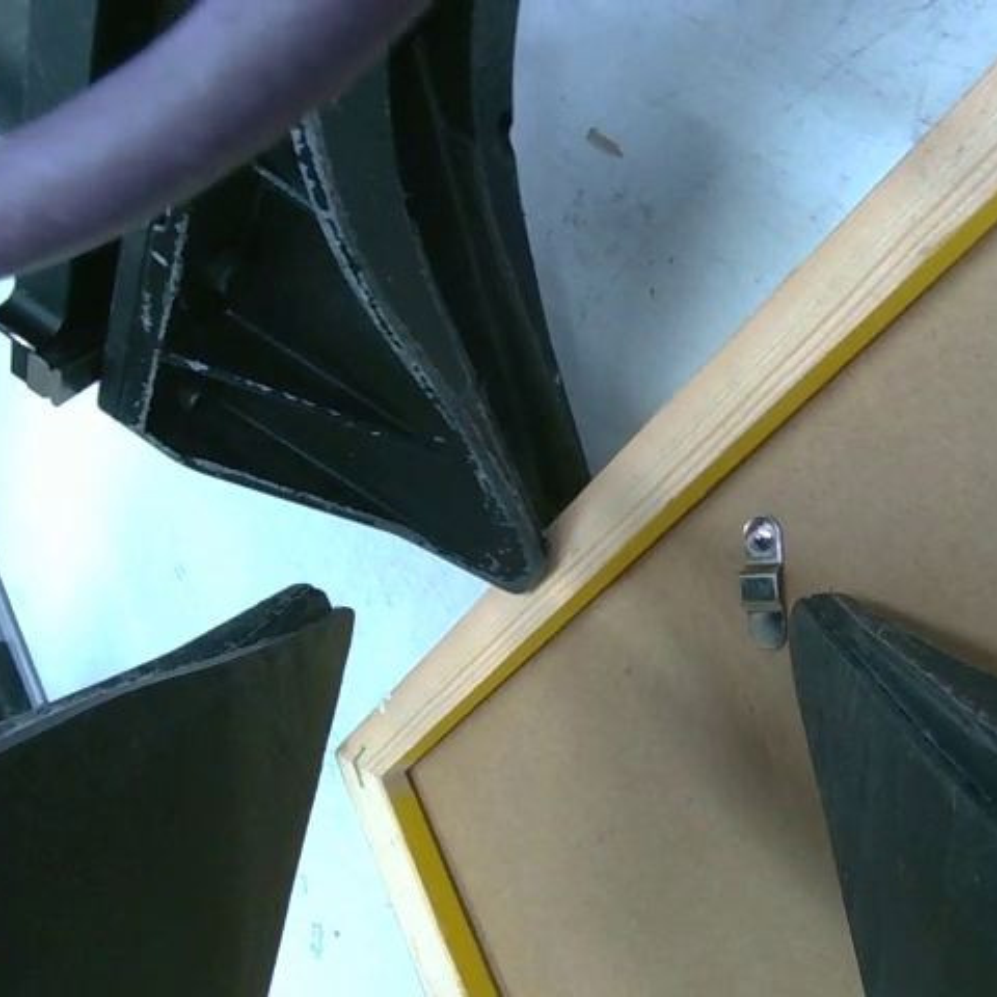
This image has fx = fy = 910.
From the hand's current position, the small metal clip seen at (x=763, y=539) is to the right.
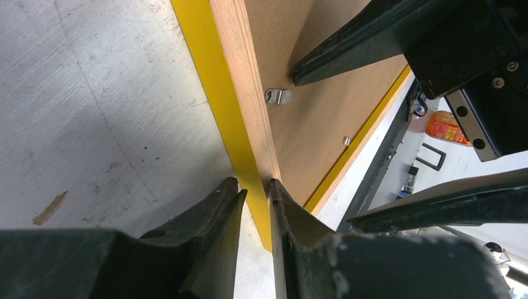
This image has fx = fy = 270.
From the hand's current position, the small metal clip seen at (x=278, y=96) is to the right.
